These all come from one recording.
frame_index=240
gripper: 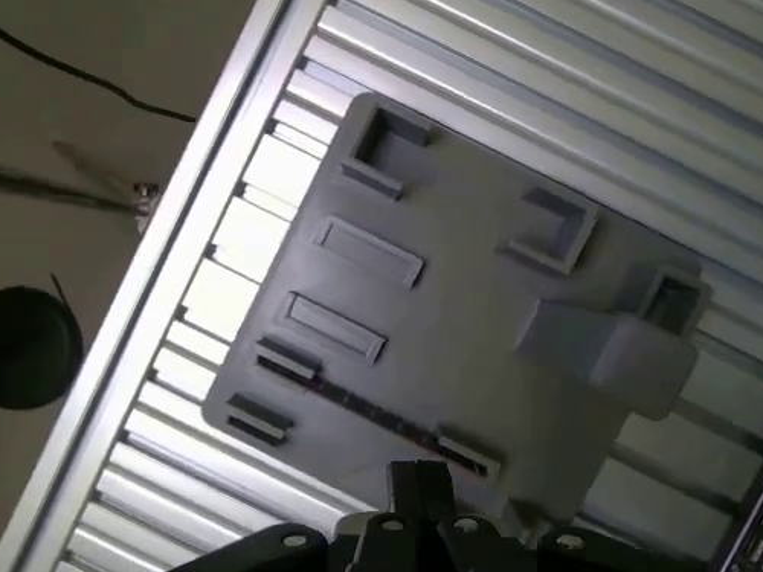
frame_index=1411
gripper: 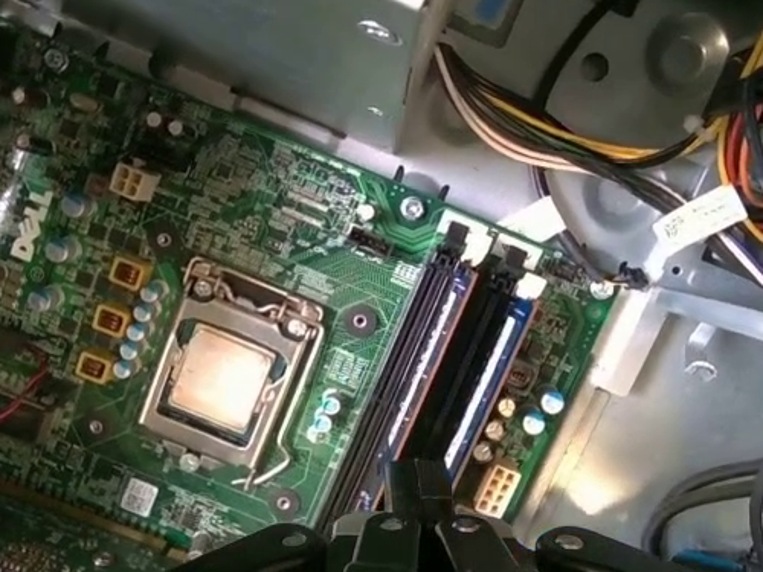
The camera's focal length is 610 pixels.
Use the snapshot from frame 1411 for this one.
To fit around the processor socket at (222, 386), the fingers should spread 5 cm.
